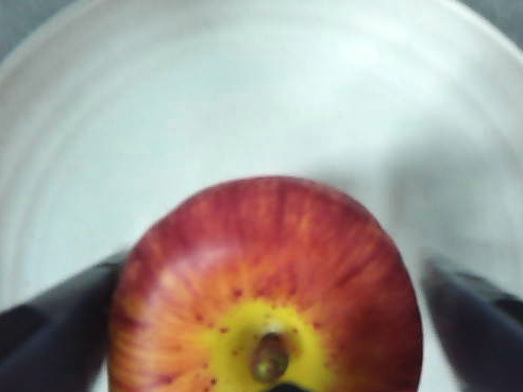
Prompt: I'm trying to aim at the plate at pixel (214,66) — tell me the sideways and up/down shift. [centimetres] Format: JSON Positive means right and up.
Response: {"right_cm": -2.3, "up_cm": 4.4}

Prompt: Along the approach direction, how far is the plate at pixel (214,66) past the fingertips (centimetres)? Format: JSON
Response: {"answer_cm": 6.0}

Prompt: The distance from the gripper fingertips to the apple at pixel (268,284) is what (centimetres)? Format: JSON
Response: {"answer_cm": 4.6}

